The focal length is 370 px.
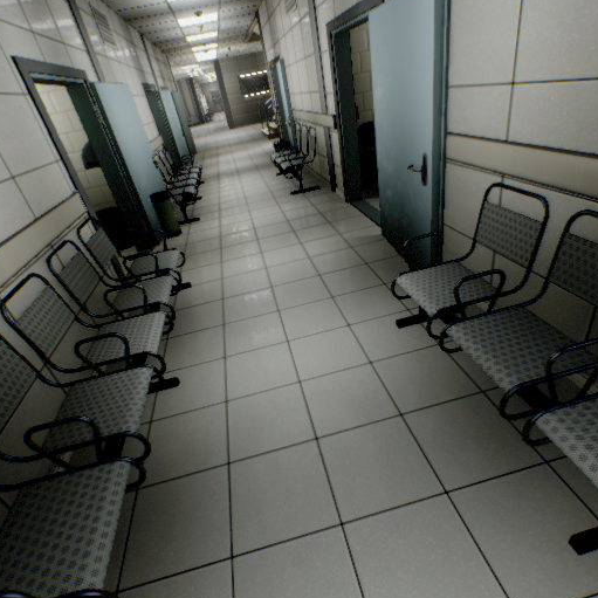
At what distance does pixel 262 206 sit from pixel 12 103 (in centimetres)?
398

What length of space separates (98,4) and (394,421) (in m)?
7.82

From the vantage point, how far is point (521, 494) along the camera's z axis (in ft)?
5.19

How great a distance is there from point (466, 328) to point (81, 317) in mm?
2741

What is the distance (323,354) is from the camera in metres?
2.70

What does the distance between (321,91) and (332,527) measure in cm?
589

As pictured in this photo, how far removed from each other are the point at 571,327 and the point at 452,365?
67 cm

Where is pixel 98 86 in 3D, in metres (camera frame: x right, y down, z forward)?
(-2.40, -2.53, 4.72)

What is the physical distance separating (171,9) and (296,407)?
361 inches

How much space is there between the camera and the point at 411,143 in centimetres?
299

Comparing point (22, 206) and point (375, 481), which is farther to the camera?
point (22, 206)

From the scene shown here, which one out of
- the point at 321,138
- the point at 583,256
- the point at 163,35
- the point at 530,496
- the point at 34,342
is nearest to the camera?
the point at 530,496

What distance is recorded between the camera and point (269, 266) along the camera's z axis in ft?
14.0

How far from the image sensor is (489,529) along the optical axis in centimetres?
148

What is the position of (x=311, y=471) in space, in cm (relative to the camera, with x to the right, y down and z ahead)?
(7, 89, 187)

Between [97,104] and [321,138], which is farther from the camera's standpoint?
[321,138]

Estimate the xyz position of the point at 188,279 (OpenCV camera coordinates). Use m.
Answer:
(-1.26, -0.21, 4.35)

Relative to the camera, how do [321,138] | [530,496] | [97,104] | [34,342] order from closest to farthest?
[530,496]
[34,342]
[97,104]
[321,138]

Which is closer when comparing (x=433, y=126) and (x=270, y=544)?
(x=270, y=544)

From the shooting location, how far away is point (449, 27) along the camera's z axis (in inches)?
90.3

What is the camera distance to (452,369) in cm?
233

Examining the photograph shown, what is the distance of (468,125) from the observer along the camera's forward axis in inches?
101

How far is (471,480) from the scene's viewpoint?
1.68 metres
